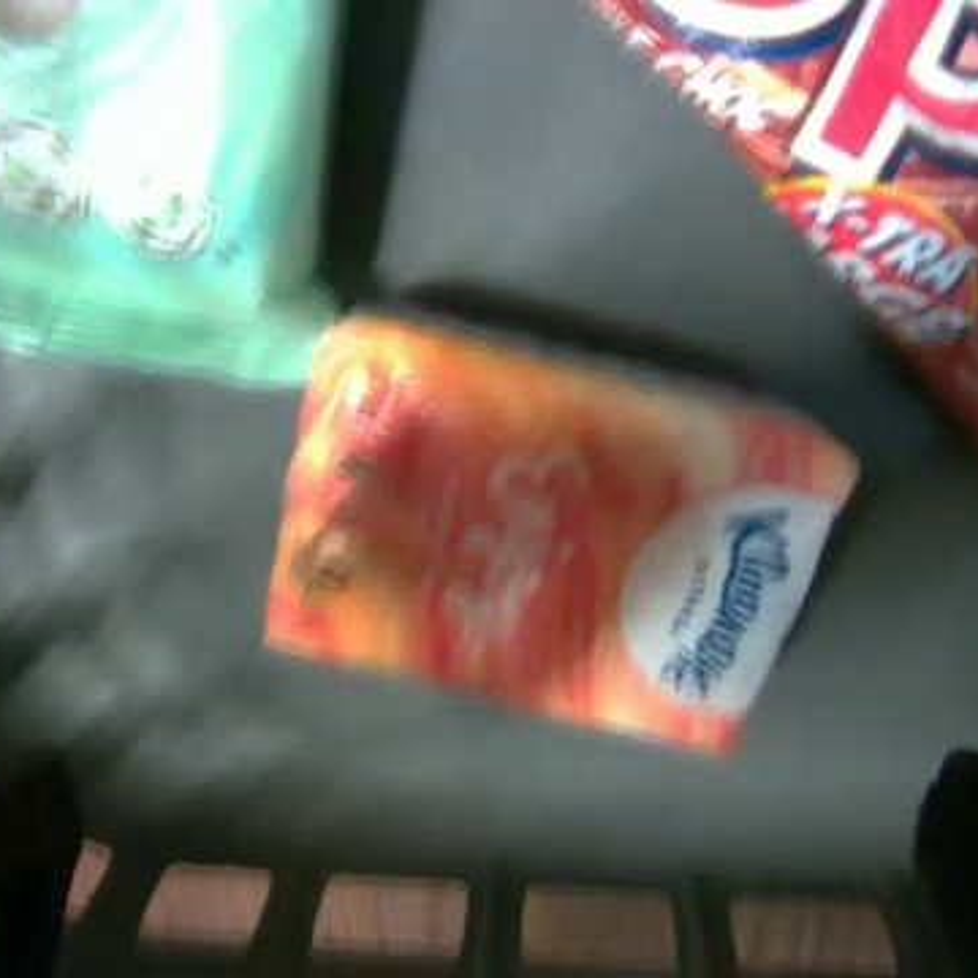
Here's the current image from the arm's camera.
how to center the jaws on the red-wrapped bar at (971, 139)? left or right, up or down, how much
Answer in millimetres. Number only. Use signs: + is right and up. [57, 64]
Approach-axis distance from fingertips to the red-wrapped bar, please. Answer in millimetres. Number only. 40
